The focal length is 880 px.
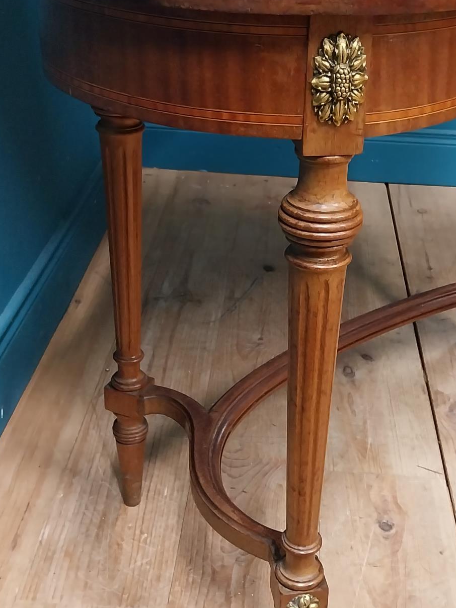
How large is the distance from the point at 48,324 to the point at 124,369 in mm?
463

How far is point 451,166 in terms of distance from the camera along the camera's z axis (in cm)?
230

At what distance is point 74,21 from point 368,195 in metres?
1.57

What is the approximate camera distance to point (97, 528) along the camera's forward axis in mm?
1246

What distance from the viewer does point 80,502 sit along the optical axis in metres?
1.29

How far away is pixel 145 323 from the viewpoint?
170cm

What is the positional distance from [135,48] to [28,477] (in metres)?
0.78

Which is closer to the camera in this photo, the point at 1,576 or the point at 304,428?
the point at 304,428

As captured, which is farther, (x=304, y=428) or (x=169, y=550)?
(x=169, y=550)

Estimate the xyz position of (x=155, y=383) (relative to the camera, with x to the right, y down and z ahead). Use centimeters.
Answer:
(-12, 13, 144)

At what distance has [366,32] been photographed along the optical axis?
69 centimetres

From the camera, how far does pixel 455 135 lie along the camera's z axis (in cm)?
226

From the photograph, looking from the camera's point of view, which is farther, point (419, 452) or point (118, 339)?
point (419, 452)

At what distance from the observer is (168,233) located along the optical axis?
2.03 m

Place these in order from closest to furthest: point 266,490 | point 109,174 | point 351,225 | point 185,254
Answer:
point 351,225, point 109,174, point 266,490, point 185,254

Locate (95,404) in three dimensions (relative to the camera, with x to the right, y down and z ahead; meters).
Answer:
(-0.22, 0.17, 1.49)

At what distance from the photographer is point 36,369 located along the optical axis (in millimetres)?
1555

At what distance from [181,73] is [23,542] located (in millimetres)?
745

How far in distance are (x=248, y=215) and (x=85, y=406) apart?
0.81 meters

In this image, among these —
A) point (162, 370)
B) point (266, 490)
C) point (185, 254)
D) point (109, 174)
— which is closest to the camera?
point (109, 174)

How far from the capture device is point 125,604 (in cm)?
114

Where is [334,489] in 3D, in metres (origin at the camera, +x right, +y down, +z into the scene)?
(0.16, 0.27, 1.32)

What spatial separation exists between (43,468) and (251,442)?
1.05ft
